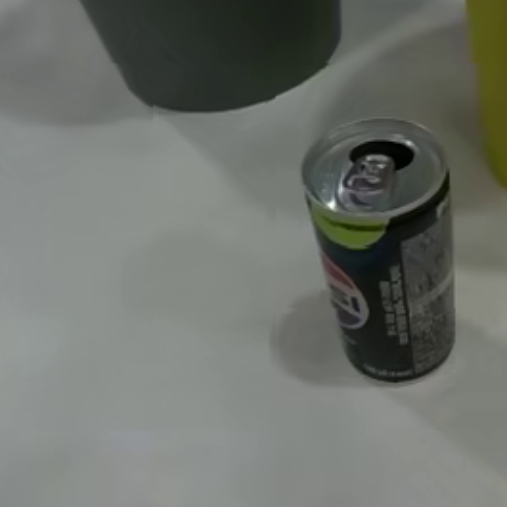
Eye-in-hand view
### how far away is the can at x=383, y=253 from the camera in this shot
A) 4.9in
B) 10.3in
B)

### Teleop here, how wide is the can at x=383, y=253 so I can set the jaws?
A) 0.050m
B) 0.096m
A)

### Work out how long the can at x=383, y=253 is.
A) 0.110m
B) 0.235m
A)

